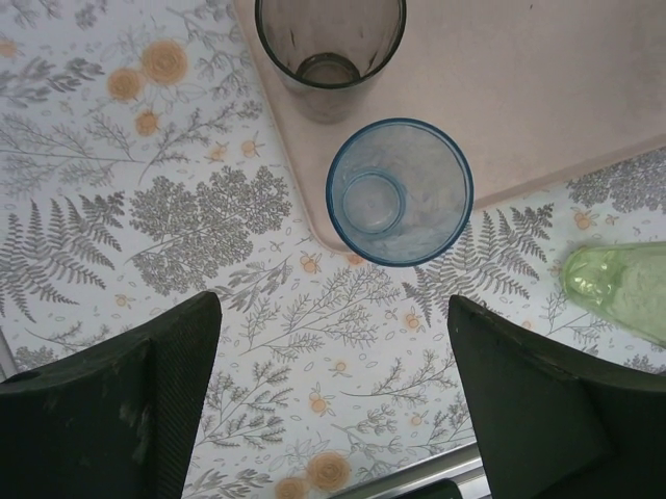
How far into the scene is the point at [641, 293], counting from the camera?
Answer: Roughly 27 cm.
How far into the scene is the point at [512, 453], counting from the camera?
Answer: Roughly 9 cm.
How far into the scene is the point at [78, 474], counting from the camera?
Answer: Roughly 7 cm.
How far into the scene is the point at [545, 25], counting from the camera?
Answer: Roughly 36 cm.
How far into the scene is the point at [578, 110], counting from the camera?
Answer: Roughly 37 cm.
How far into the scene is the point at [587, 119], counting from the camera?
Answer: Roughly 37 cm.
